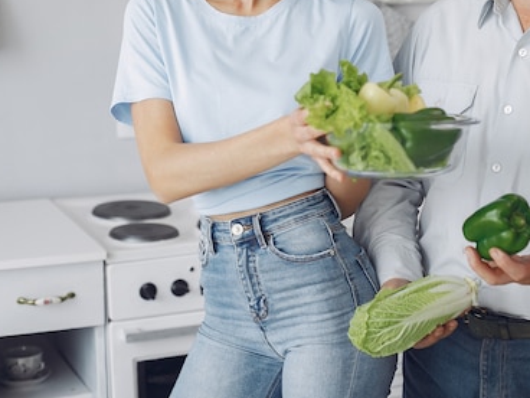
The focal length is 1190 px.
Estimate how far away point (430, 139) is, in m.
1.596
